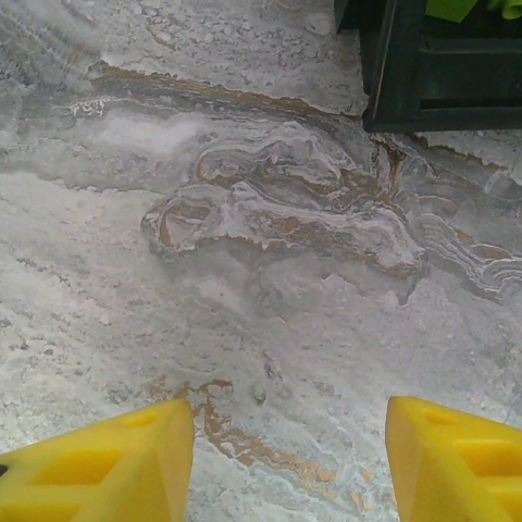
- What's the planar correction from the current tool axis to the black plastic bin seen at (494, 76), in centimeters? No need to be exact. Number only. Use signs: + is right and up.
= 6, 7
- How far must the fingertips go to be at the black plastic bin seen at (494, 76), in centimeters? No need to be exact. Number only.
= 12
